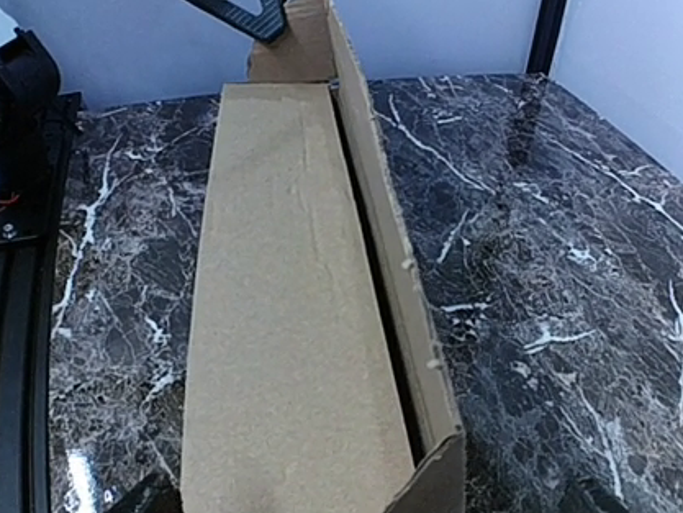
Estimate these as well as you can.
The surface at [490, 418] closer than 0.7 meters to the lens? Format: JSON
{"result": true}
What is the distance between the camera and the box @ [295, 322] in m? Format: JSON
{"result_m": 0.17}
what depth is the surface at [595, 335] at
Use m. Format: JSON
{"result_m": 0.42}
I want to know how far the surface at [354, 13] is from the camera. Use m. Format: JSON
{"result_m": 0.73}
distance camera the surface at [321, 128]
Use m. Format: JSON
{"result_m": 0.26}
